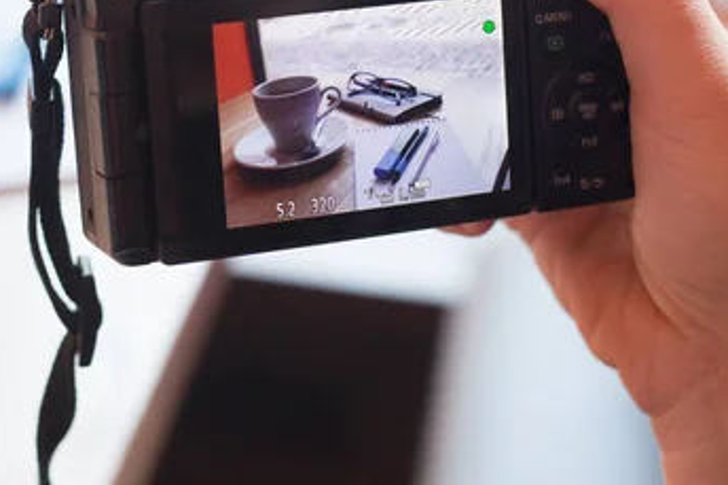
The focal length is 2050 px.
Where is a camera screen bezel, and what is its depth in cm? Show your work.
Location: (202, 126)
Edges: (155, 142), (523, 79)
Size in pixels = √((523 − 155)² + (142 − 79)²) = 373 px
Actual size ≈ 8.5 cm
Distance from the camera = focal length × actual size ÷ size in pixels = 2050 × 8.5 ÷ 373 = 46.7 cm
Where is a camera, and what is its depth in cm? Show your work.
Location: (324, 47)
Edges: (66, 34), (621, 64)
Size in pixels = √((621 − 66)² + (64 − 34)²) = 556 px
Actual size ≈ 12.7 cm
Distance from the camera = focal length × actual size ÷ size in pixels = 2050 × 12.7 ÷ 556 = 46.8 cm
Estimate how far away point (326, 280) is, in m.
0.752
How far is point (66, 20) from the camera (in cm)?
46.9
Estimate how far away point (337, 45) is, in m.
0.470
